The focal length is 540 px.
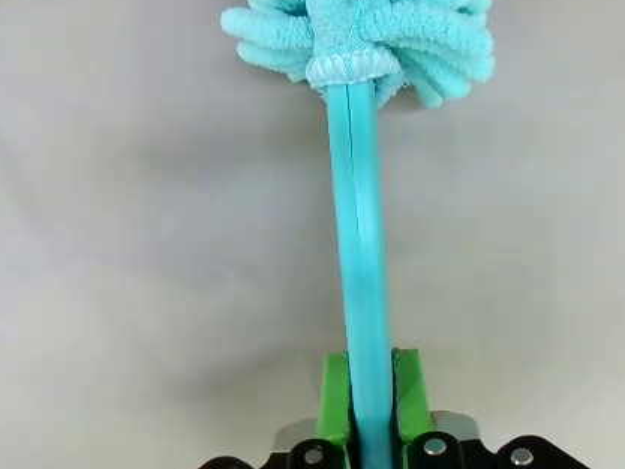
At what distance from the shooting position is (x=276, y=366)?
7.31 inches

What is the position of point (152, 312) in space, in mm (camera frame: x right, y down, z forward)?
(-57, 27, 185)

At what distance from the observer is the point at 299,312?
183 mm

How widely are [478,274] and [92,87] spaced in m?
0.149

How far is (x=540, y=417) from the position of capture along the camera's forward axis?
18.5 centimetres

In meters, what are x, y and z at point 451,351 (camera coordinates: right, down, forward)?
(0.048, 0.041, 0.183)

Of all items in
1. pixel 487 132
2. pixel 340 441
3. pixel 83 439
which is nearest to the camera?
pixel 340 441

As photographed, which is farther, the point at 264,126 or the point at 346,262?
the point at 264,126

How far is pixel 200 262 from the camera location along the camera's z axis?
182 millimetres

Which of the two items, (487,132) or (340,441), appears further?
(487,132)

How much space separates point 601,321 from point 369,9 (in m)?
0.142

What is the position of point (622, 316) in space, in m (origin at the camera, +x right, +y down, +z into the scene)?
(0.115, 0.031, 0.179)

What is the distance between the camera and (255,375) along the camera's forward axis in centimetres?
18.6

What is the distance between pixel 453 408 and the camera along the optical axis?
18.6 centimetres

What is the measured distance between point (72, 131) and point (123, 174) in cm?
2.5

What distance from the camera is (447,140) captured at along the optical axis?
17.3 centimetres

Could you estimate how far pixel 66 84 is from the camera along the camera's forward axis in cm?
17.5

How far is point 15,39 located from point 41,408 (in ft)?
0.469

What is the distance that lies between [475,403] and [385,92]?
4.72 inches

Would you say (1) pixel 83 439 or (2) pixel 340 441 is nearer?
(2) pixel 340 441

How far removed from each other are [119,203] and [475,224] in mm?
122

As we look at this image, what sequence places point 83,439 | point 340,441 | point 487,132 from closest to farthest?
point 340,441 → point 487,132 → point 83,439

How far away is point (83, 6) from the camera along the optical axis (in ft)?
0.561
